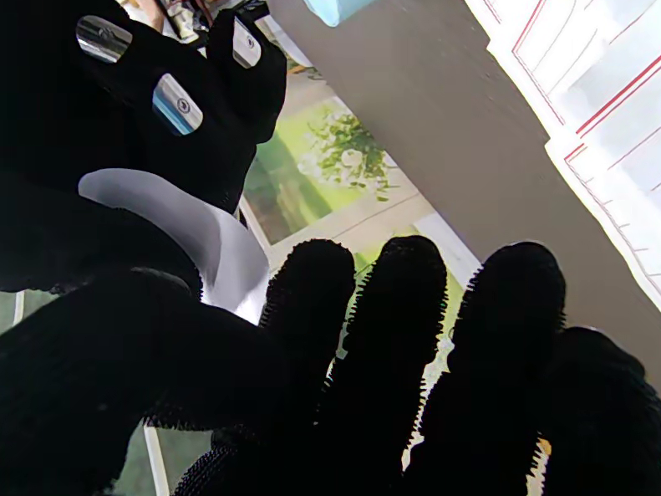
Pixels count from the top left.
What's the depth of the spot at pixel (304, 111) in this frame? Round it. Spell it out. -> Thirty-one inches.
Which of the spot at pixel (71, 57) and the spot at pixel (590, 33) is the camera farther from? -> The spot at pixel (590, 33).
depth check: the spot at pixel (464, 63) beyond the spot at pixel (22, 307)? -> No.
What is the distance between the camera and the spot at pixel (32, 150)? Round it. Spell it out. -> Four inches.
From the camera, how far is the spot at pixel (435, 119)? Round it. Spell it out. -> Eighteen inches.
